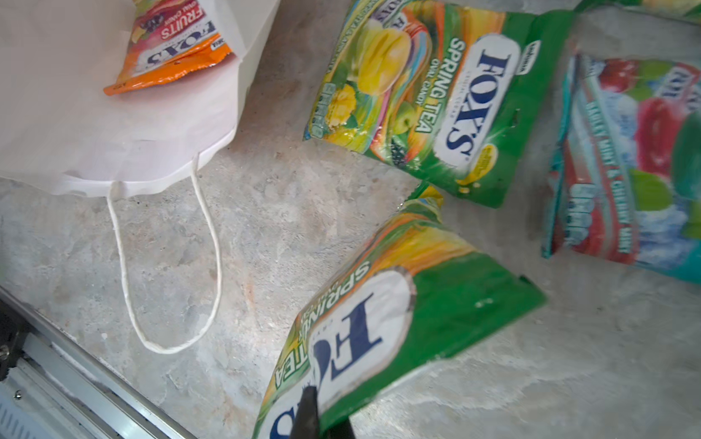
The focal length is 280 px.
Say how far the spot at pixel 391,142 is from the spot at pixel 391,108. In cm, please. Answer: Approximately 2.3 cm
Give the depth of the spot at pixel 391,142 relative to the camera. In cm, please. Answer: Approximately 22.3 cm
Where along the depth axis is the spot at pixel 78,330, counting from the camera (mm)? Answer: Approximately 282 mm
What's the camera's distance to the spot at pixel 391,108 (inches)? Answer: Approximately 8.8 in
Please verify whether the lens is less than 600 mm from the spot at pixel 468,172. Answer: Yes
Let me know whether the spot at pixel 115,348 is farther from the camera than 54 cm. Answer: No
